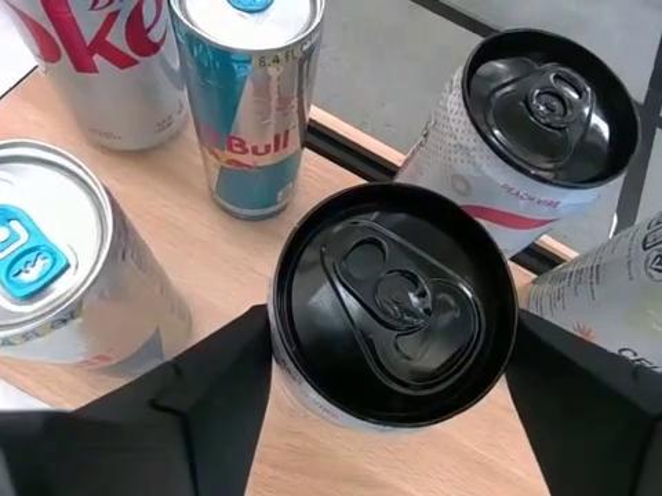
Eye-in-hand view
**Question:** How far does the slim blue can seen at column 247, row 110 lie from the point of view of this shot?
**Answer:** 0.169 m

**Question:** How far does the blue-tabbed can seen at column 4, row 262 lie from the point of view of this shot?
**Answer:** 0.109 m

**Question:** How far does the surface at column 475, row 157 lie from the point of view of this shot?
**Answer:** 0.120 m

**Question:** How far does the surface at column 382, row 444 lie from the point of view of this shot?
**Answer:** 0.235 m

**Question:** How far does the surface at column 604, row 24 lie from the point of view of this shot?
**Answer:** 1.612 m

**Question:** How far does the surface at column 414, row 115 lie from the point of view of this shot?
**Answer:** 1.347 m

